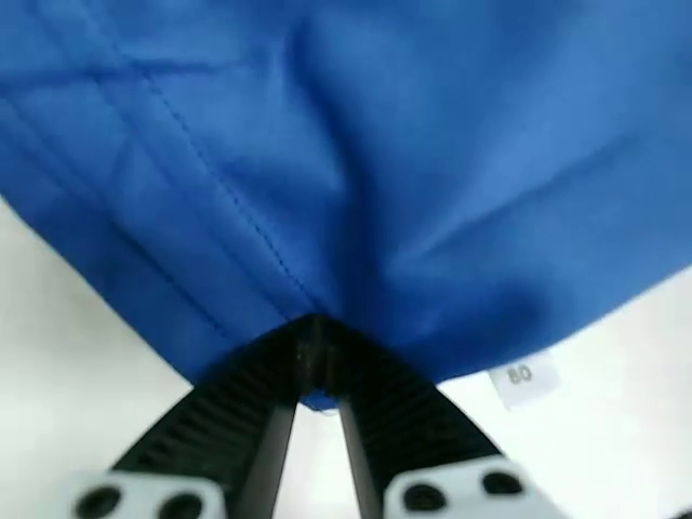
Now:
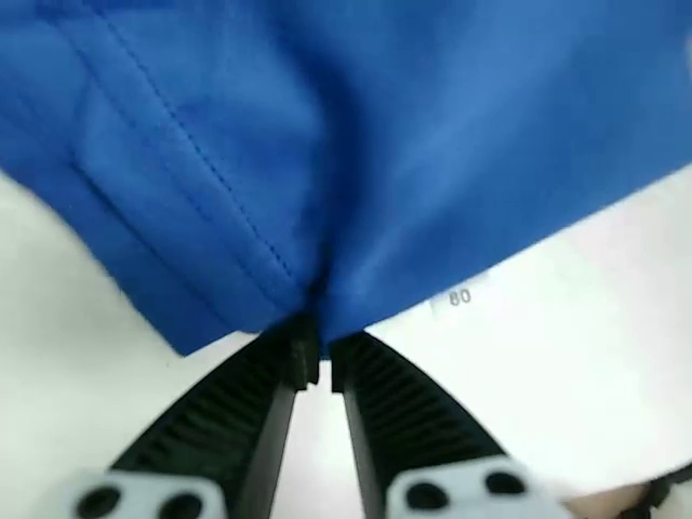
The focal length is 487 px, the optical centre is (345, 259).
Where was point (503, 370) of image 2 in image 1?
[504, 421]
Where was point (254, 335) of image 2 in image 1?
hidden
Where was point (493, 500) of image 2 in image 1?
on the gripper
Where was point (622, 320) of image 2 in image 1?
[626, 378]
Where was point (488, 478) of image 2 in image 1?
on the gripper
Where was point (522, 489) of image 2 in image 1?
on the gripper
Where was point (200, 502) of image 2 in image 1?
on the gripper
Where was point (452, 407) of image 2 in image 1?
on the gripper
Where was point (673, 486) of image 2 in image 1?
out of view
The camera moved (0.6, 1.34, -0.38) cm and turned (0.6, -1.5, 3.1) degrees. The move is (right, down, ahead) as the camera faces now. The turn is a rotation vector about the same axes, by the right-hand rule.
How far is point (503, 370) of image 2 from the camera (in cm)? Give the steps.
Match in image 1: (504, 421)
Lens distortion: small
Without the rotation = (504, 421) rotated by (-0.6, 1.5, -3.1) degrees = (528, 419)
Parallax in y = 419 - 370 = 49 px
Pixels from centre = 419 - 259 = 160 px
Depth = (focal length * move down - pixels from centre * move ahead) / parallax = (487 * 1.34 - 160 * (-0.38)) / 49 = (652.58 - (-60.8)) / 49 = 713.38 / 49 = 14.6 cm
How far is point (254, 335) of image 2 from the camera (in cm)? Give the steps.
Match in image 1: hidden, so can't triangulate
Estimated depth: about 13.4 cm
